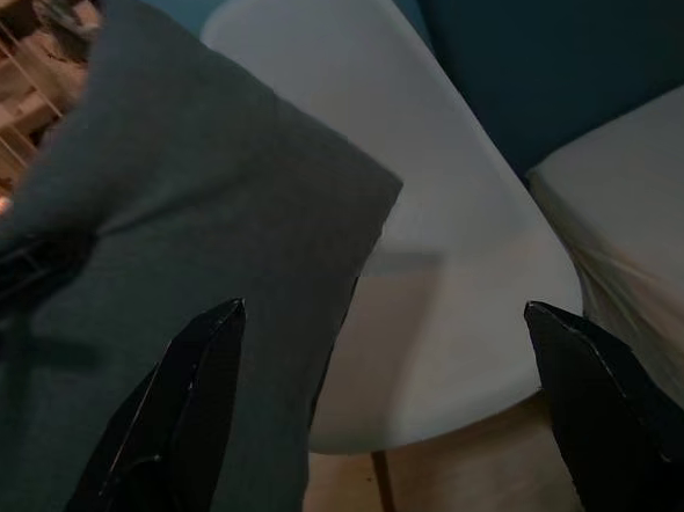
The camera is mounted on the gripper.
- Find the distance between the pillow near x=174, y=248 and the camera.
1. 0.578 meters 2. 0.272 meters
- 2.
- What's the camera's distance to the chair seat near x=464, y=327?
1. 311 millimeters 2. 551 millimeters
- 2.
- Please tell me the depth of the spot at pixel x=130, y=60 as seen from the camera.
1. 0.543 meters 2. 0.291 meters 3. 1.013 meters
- 2.
